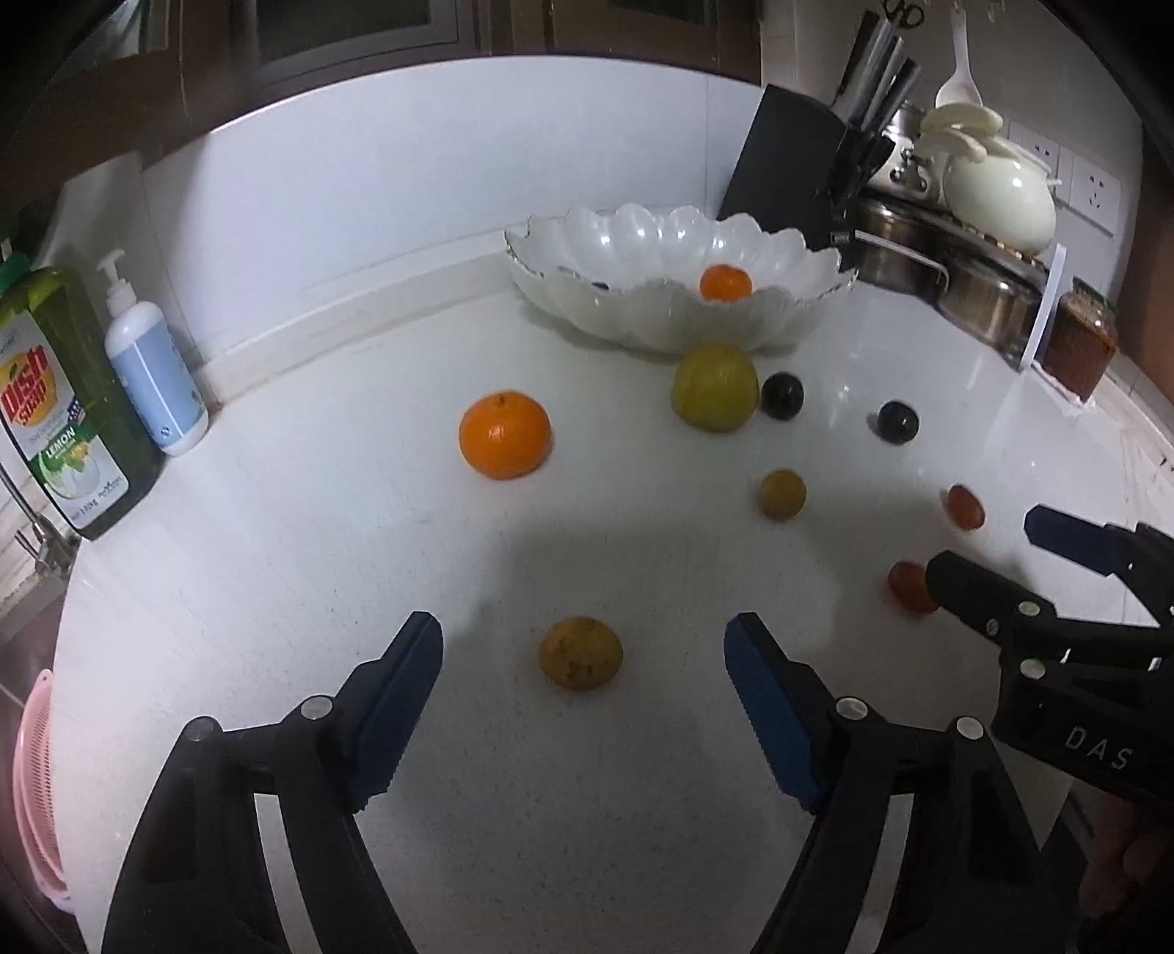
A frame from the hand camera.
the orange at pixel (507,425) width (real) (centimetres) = 4
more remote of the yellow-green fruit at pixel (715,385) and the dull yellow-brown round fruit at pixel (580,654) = yellow-green fruit
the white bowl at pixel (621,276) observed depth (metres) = 0.40
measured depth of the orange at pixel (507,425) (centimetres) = 21
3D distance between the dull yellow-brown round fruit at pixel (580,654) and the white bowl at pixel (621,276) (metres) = 0.37
